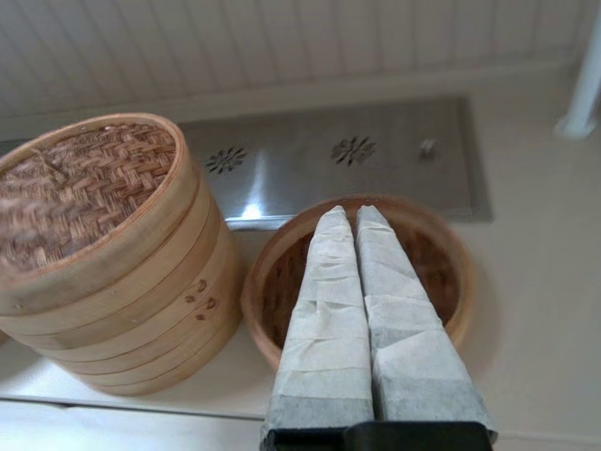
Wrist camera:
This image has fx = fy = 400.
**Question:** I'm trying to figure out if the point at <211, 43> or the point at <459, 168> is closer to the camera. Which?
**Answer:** the point at <459, 168>

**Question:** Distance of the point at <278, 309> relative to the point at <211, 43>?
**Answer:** 0.600 m

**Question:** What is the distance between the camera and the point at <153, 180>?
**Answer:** 0.463 m

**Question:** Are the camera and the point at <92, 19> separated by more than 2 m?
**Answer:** no

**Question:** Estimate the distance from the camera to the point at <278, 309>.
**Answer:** 0.509 m

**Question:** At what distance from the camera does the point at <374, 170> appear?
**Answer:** 0.682 m

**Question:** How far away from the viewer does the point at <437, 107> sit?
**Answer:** 0.754 m

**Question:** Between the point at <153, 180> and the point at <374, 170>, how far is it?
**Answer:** 0.368 m

